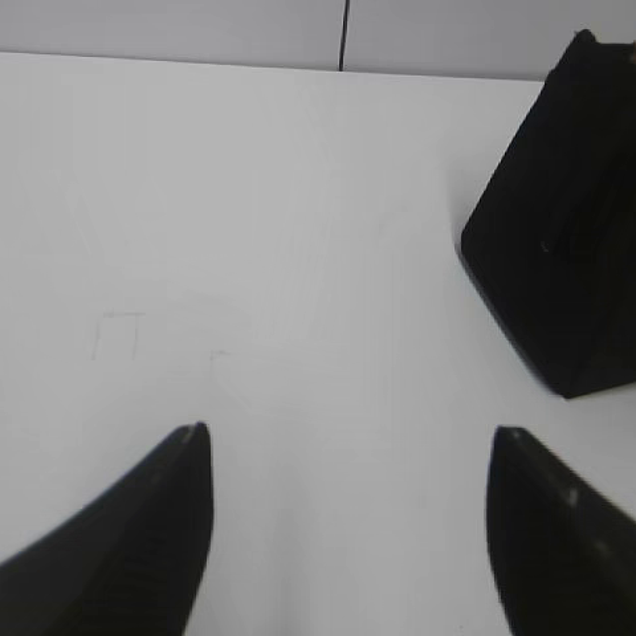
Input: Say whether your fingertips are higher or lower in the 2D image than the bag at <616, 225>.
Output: Lower.
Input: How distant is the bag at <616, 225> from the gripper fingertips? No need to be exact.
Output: 11 inches.
